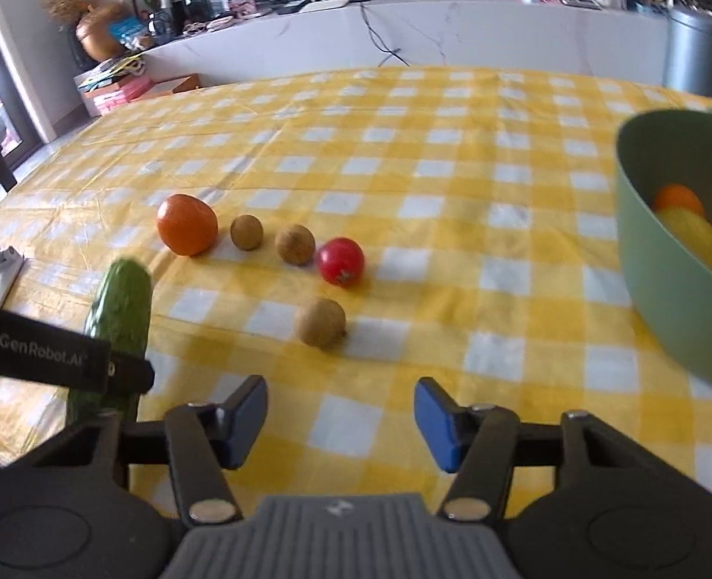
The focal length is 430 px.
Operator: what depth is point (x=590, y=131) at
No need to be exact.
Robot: It's 14 in away.
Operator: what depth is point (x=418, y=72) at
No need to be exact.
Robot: It's 20 in away.
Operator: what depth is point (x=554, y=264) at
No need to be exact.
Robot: It's 10 in away.
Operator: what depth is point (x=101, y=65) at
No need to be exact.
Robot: It's 72 in away.
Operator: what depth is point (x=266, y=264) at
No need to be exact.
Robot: It's 11 in away.
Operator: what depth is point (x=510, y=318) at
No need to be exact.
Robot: It's 9 in away.
